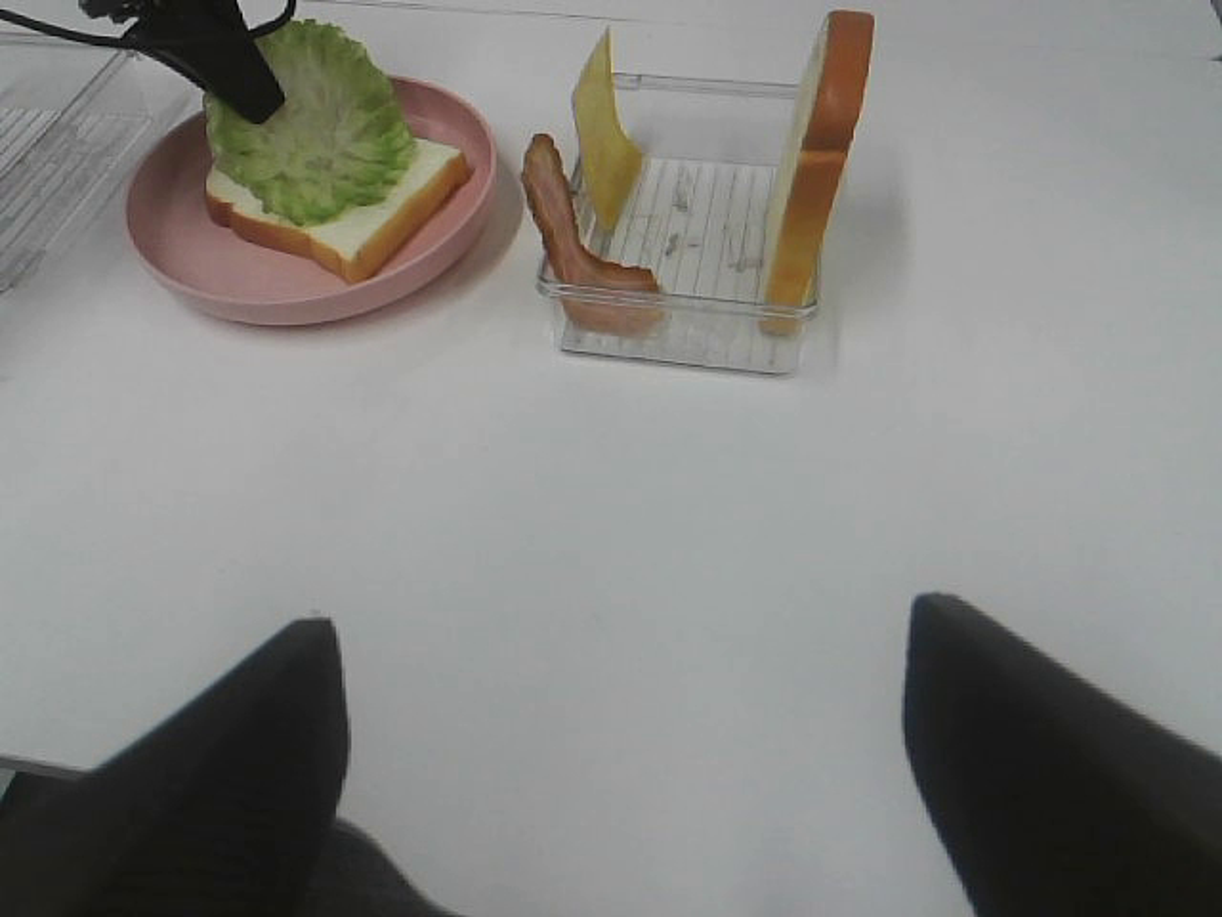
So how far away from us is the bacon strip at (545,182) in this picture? Roughly 44.2 centimetres from the viewpoint.
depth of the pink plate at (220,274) 51.9 centimetres or so.
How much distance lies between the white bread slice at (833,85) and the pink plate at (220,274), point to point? Best guess: 33.1 centimetres.
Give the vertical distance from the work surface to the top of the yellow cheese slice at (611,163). It reaches 7.3 centimetres.
